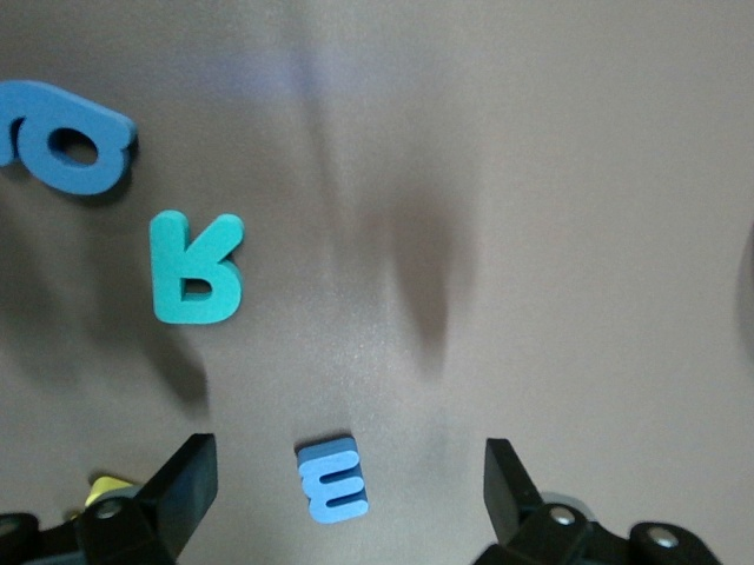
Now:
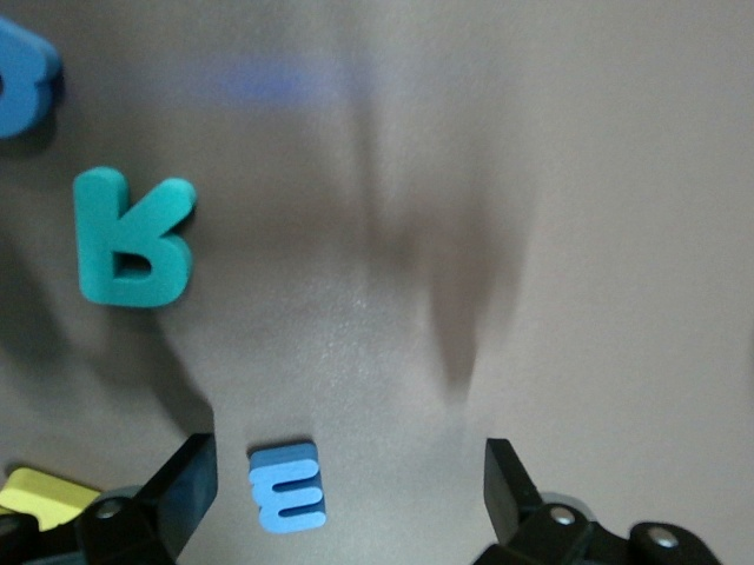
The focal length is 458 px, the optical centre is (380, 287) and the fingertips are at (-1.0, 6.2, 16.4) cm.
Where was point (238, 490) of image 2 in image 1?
[289, 484]
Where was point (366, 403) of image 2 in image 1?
[397, 396]
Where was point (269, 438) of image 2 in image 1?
[313, 434]
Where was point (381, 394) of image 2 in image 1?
[408, 387]
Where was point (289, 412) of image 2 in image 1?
[329, 409]
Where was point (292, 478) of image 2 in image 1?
[336, 469]
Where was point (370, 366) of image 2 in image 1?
[397, 362]
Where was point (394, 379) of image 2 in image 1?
[418, 373]
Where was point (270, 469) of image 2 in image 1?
[316, 462]
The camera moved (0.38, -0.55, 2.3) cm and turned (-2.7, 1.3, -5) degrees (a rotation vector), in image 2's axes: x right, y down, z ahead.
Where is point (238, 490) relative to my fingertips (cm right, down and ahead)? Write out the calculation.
In image 1: (289, 484)
Lens distortion: small
Without the rotation = (289, 484) rotated by (2.7, -1.3, 5) degrees = (264, 451)
Parallax in y = 451 − 490 = -39 px
Pixels from centre = 451 − 287 = 164 px
Depth = (focal length × move down − pixels from centre × move ahead) / parallax = (458 × (-0.55) − 164 × 2.3) / (-39) = (-251.9 − 377.2) / (-39) = -629.1 / (-39) = 16.1 cm
Right of the camera = (x − centre x) × depth / focal length = (238 − 380) × 16.1 / 458 = -5.0 cm
Down from the camera = (y − centre y) × depth / focal length = (490 − 287) × 16.1 / 458 = 7.1 cm
Offset = (right, down, depth) − fingertips = (-5.0, 7.1, 16.1) − (-1.0, 6.2, 16.4) = (-4.0, 0.9, -0.3) cm
Between the fingers? maybe
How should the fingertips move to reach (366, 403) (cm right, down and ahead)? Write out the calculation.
In image 1: (397, 396)
Lens distortion: small
Without the rotation = (397, 396) rotated by (2.7, -1.3, 5) degrees = (378, 374)
Parallax in y = 374 − 403 = -29 px
Pixels from centre = 374 − 287 = 87 px
Depth = (focal length × move down − pixels from centre × move ahead) / parallax = (458 × (-0.55) − 87 × 2.3) / (-29) = (-251.9 − 200.1) / (-29) = -452 / (-29) = 15.6 cm
Right of the camera = (x − centre x) × depth / focal length = (366 − 380) × 15.6 / 458 = -0.5 cm
Down from the camera = (y − centre y) × depth / focal length = (403 − 287) × 15.6 / 458 = 4.0 cm
Offset = (right, down, depth) − fingertips = (-0.5, 4.0, 15.6) − (-1.0, 6.2, 16.4) = (0.5, -2.2, -0.8) cm
Between the fingers? no
